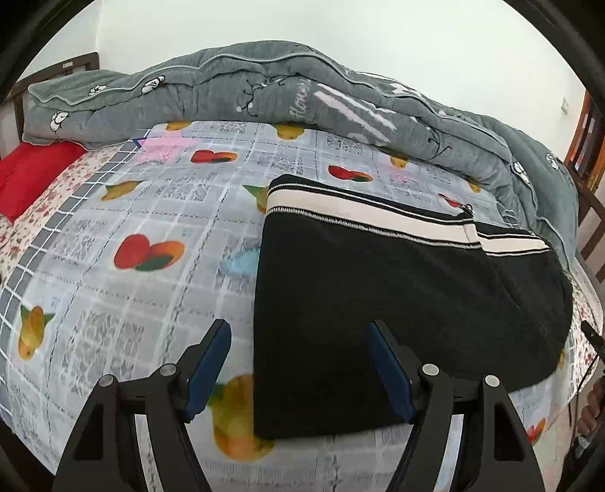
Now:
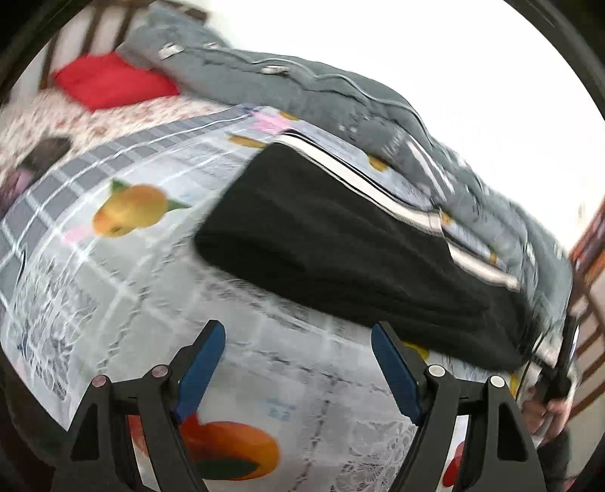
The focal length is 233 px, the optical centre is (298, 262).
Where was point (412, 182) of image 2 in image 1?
[341, 134]
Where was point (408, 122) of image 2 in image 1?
[312, 69]
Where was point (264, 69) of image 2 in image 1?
[143, 89]
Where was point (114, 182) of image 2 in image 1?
[24, 305]
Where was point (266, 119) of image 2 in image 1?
[152, 143]
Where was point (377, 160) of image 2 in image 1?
[289, 127]
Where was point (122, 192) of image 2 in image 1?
[27, 315]
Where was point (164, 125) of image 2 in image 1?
[57, 211]
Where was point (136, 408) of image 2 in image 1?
on the gripper
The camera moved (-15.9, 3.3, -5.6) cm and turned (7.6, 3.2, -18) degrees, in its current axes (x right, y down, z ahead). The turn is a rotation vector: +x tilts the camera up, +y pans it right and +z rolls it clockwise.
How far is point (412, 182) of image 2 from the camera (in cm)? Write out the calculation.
In image 1: (341, 134)
Lens distortion: too large to triangulate
Depth ≈ 51.7 cm
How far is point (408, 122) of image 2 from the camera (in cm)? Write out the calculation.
In image 1: (312, 69)
Lens distortion: too large to triangulate
Depth ≈ 47.1 cm
